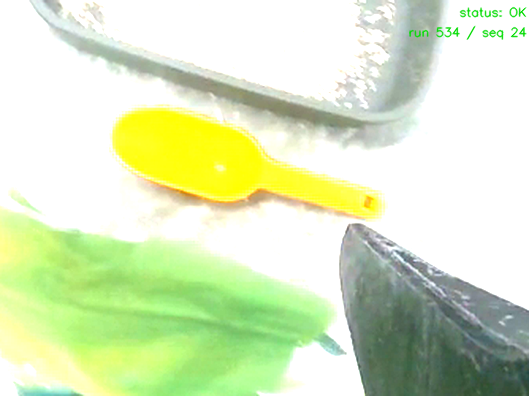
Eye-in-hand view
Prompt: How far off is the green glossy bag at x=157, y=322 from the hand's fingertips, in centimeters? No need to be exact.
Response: 8 centimetres

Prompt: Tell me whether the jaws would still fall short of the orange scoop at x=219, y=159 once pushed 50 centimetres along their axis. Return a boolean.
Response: False

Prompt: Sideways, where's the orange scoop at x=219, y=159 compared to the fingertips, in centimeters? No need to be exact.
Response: 3 centimetres right

